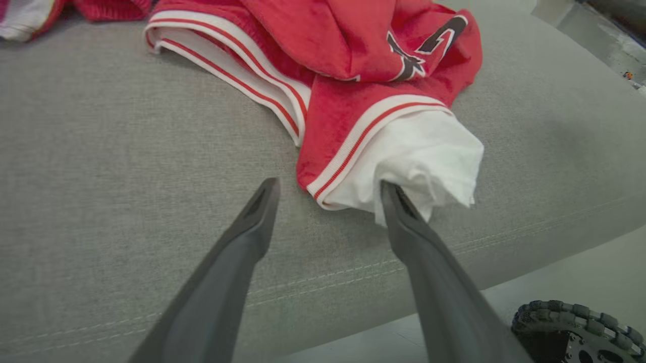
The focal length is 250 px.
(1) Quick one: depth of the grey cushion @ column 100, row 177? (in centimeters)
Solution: 15.0 centimeters
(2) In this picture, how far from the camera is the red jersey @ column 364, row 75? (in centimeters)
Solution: 15.7 centimeters
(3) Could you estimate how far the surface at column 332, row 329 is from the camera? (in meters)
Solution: 0.156 meters
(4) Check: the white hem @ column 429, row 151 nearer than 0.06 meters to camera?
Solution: No
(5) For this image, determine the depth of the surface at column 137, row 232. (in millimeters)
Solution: 143 millimeters
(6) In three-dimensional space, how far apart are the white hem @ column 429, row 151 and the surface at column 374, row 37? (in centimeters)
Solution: 9.0 centimeters
